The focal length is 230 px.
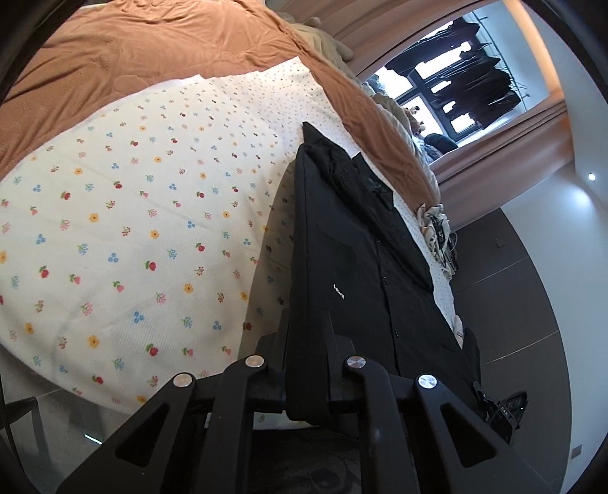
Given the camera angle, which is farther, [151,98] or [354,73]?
[354,73]

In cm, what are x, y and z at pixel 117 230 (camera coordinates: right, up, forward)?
(-12.0, 1.8, 11.9)

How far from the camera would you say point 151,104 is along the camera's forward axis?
176 millimetres

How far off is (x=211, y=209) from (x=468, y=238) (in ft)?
7.527

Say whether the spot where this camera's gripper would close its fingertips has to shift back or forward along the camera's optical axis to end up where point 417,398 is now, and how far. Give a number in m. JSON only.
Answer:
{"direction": "back", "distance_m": 0.072}

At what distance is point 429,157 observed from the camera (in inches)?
68.40

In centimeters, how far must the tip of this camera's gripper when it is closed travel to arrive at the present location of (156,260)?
10.1

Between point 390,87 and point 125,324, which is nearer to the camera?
point 125,324

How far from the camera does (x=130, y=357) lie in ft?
0.319

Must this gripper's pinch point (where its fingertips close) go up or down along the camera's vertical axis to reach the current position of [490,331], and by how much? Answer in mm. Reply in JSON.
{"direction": "down", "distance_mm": 533}

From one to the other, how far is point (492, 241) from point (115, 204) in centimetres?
237.6

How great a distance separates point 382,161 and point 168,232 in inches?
36.12

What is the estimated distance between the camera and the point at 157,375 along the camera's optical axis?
0.105 m

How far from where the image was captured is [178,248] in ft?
0.498

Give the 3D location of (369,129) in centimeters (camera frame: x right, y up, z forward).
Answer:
(26.5, 49.4, 78.2)

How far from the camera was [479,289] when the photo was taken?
153.6cm

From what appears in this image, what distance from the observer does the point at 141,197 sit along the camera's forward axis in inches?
5.56

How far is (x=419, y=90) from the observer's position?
1711mm

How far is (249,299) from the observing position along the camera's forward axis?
18.2cm

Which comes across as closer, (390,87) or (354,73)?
(354,73)

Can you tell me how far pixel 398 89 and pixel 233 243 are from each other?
255.1 cm

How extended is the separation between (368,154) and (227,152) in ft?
2.397

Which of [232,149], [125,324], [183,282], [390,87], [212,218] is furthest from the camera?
[390,87]

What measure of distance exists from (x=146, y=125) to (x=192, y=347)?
0.205 m

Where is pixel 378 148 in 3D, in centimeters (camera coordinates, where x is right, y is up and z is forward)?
(31.0, 43.8, 83.2)

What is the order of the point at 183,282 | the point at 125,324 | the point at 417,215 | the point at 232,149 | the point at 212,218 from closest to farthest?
the point at 125,324, the point at 183,282, the point at 212,218, the point at 232,149, the point at 417,215

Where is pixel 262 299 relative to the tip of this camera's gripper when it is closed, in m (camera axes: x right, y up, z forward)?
(-0.032, 0.000, 0.062)
